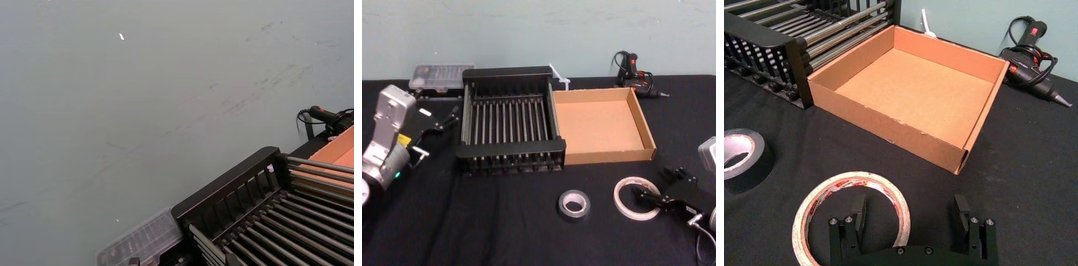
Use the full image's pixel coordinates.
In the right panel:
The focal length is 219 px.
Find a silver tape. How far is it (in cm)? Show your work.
Pixel: (757, 167)
Edge pixels: (749, 129), (749, 189)
Size in the image = 189 − 129 = 60 px
True size ≈ 5.8 cm
Distance from the camera = focal length × true size / size in the image = 219 × 5.8 / 60 = 21.2 cm
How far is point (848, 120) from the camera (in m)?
0.260
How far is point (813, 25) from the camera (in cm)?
40.7
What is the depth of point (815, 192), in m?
0.188
